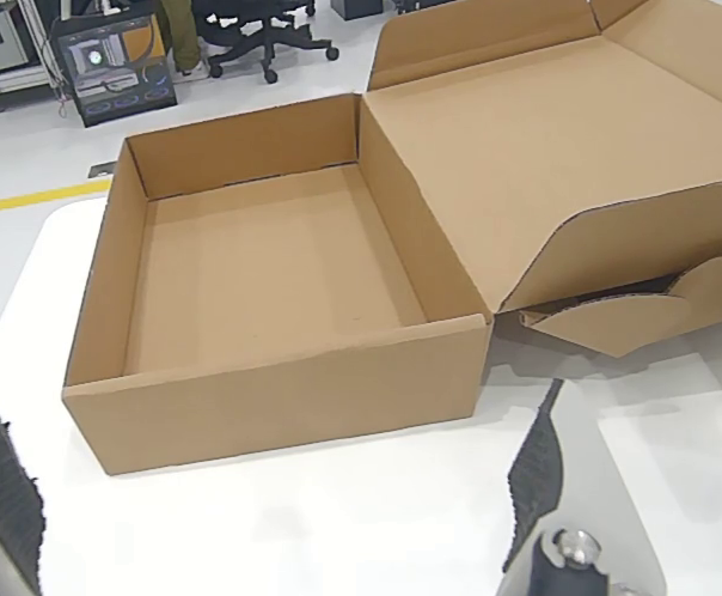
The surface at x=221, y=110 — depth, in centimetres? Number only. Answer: 266.1
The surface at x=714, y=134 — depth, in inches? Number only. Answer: 15.5
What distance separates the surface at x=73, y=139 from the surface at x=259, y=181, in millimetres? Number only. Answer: 2395
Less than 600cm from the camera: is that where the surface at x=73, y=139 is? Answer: Yes.
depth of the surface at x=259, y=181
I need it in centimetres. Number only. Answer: 53.6
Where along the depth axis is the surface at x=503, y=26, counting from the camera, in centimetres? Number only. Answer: 51.6
